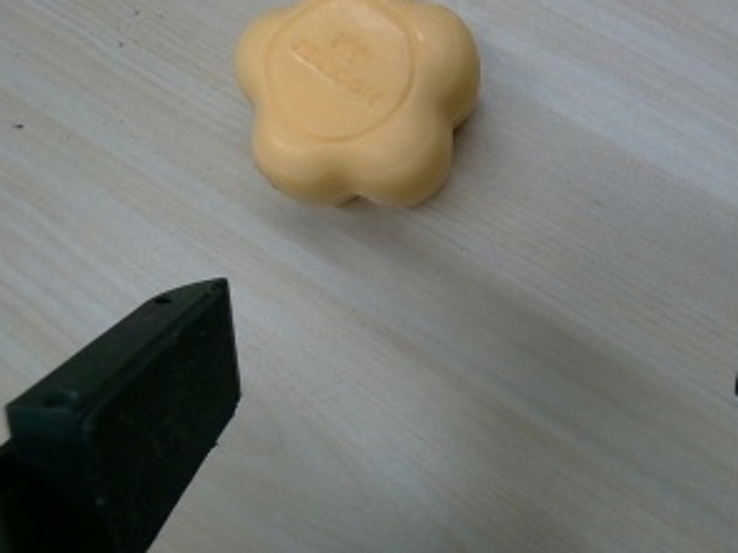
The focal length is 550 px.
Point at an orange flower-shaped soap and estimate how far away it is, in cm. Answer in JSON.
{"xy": [358, 88], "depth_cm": 13.2}
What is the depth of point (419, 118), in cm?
13.1
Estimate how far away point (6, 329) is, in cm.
18.0
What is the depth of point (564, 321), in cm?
15.5
